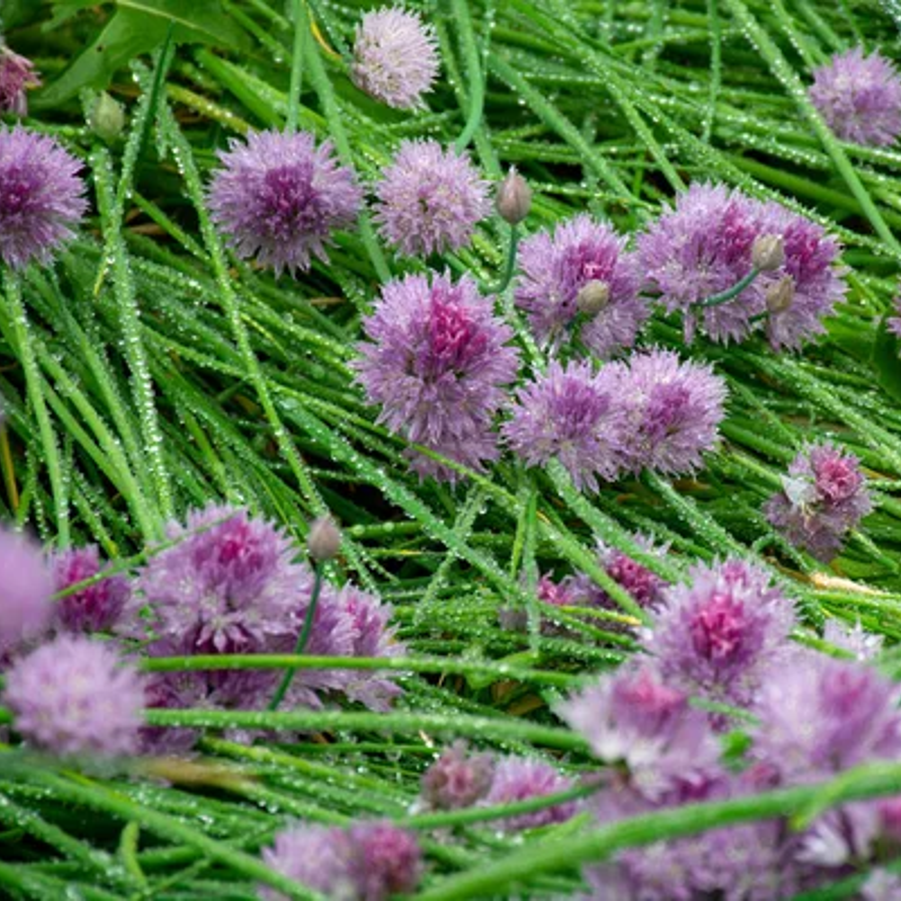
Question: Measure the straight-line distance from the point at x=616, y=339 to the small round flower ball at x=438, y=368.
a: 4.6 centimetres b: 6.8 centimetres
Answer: a

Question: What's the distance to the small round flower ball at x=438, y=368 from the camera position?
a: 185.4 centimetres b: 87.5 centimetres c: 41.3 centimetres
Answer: c

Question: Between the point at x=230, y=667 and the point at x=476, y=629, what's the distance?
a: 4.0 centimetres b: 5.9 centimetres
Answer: b

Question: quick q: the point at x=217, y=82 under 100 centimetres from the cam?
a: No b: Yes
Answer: b

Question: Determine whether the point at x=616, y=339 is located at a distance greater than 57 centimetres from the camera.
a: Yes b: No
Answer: b

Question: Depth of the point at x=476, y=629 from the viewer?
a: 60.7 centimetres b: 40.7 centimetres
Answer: b

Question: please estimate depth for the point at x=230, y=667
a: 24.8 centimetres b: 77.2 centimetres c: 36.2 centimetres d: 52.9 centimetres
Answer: c

